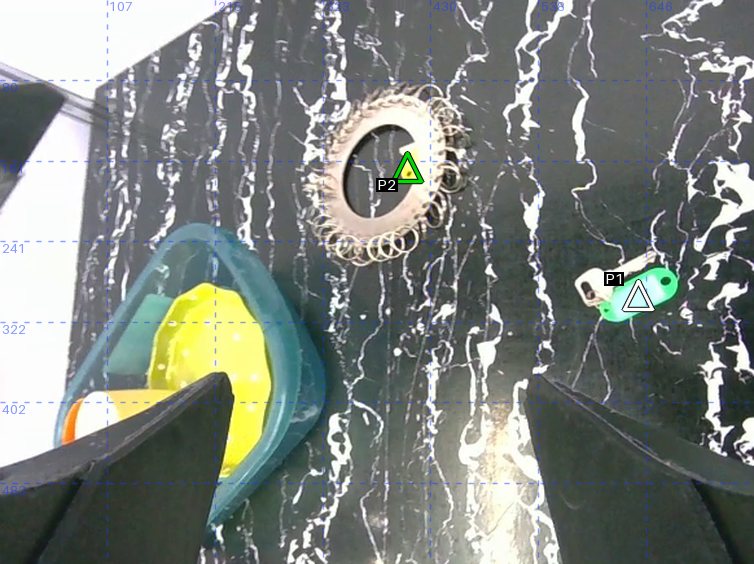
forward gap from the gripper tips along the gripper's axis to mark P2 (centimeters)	30.2
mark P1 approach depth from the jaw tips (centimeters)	13.7
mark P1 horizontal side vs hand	right
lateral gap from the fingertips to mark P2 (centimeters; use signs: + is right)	+2.4
